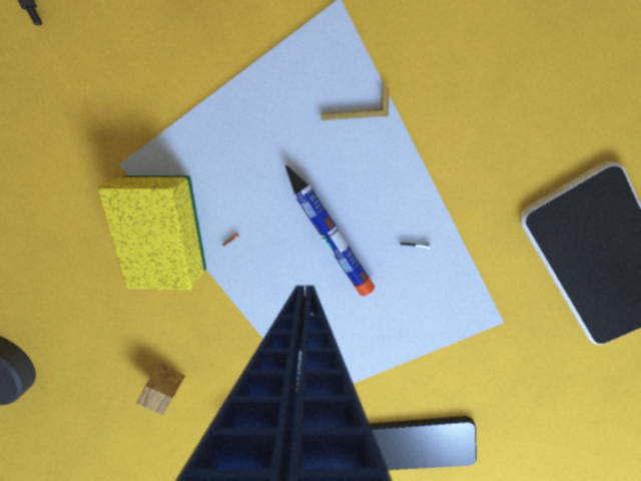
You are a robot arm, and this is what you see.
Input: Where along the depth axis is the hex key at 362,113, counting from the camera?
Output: about 24.8 cm
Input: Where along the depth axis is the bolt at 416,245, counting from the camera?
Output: about 28.7 cm
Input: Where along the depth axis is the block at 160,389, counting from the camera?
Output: about 34.6 cm
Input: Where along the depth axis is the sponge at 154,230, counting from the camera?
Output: about 26.2 cm
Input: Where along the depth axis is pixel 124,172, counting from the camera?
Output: about 28.4 cm
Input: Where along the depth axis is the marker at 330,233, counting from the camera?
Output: about 27.6 cm
